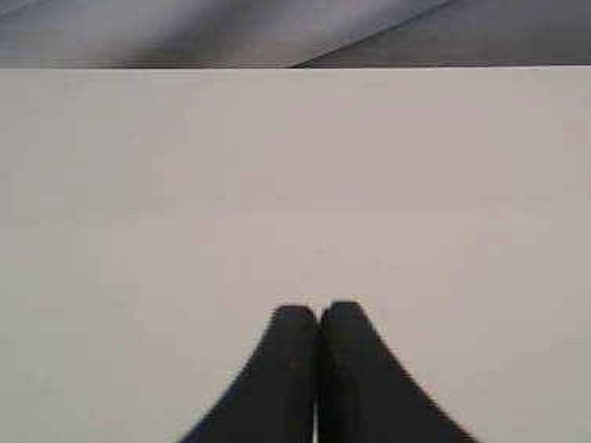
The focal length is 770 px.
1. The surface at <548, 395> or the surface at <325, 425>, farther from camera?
surface at <548, 395>
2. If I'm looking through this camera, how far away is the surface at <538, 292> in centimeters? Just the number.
42
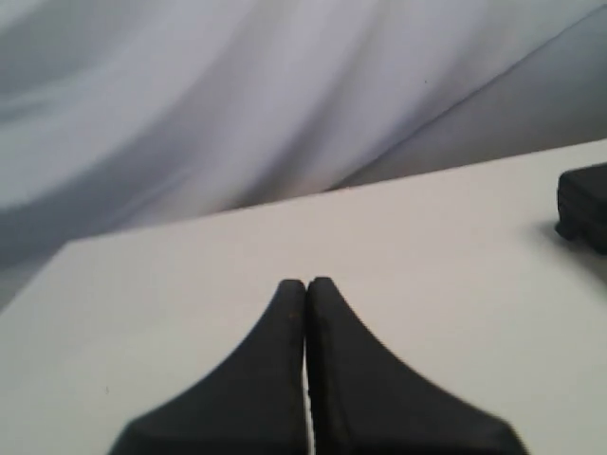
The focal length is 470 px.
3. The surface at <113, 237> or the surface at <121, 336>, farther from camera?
surface at <113, 237>
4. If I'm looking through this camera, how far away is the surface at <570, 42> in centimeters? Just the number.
84
